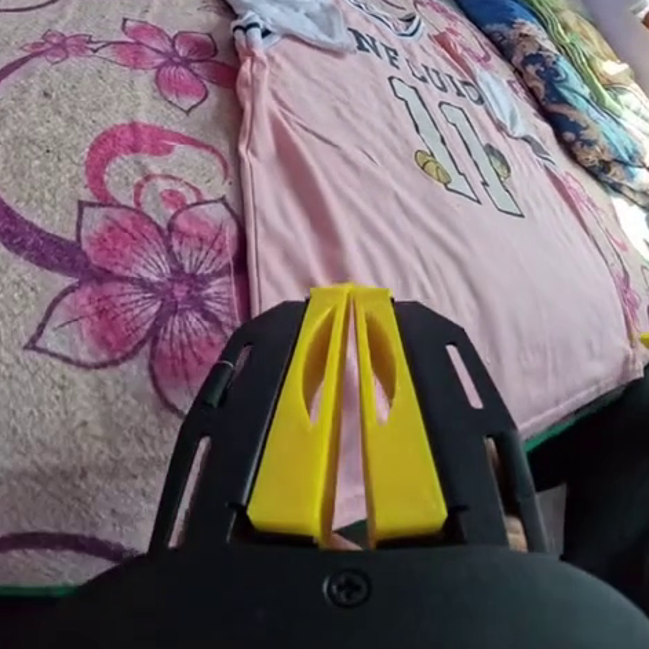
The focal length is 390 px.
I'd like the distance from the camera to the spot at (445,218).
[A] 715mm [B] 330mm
B
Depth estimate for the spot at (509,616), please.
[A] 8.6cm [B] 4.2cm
B
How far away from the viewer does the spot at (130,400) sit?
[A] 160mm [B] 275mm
A
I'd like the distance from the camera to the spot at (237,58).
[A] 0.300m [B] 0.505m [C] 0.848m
A
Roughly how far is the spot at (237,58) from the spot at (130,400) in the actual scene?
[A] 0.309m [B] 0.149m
A
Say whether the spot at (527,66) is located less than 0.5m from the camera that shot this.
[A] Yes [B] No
B
